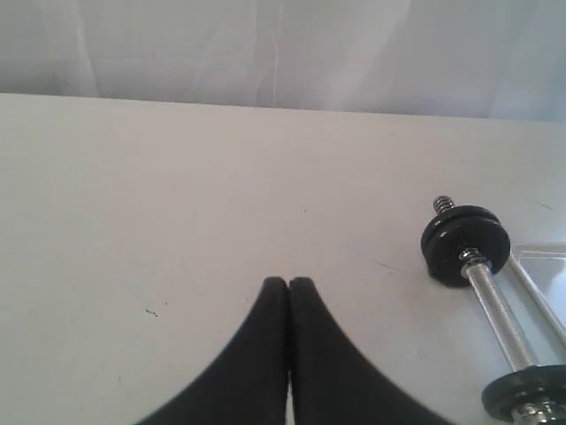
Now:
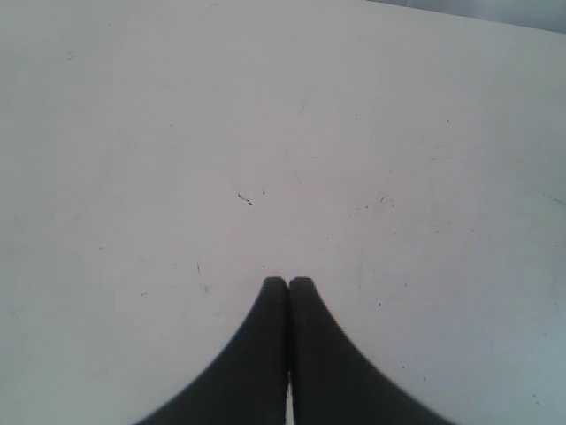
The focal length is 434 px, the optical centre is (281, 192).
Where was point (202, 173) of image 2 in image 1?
[118, 296]
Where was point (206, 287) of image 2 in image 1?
[132, 393]
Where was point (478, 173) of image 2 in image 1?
[327, 253]
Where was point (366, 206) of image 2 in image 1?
[247, 298]
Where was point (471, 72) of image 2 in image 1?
[323, 161]
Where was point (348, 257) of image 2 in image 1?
hidden
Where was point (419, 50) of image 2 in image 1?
[283, 147]
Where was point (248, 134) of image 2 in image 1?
[151, 252]
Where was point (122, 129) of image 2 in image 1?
[46, 270]
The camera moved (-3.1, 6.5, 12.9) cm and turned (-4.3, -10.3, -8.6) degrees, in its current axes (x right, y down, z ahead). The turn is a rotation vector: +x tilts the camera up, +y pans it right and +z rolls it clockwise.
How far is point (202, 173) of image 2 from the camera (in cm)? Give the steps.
Same point in image 1: (118, 296)
Lens distortion: small
Corrected for the turn = (118, 296) rotated by (4.3, 10.3, 8.6) degrees = (193, 240)
Shift in y = 240 - 173 = 67 px
Pixels from centre = 240 - 192 = 48 px
Depth = (focal length * move down - pixels from centre * move ahead) / shift = (434 * 6.5 - 48 * 12.9) / 67 = (2821 - 619.2) / 67 = 2201.8 / 67 = 32.9 cm
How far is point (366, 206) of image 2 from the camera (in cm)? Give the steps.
Same point in image 1: (247, 298)
Lens distortion: small
Corrected for the turn = (247, 298) rotated by (4.3, 10.3, 8.6) degrees = (312, 264)
Shift in y = 264 - 206 = 58 px
Pixels from centre = 264 - 192 = 72 px
Depth = (focal length * move down - pixels from centre * move ahead) / shift = (434 * 6.5 - 72 * 12.9) / 58 = (2821 - 928.8) / 58 = 1892.2 / 58 = 32.6 cm
